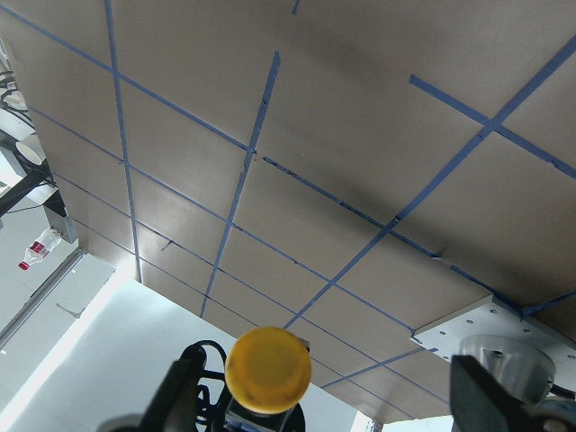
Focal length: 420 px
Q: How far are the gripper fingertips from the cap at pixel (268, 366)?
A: Close to 27 millimeters.
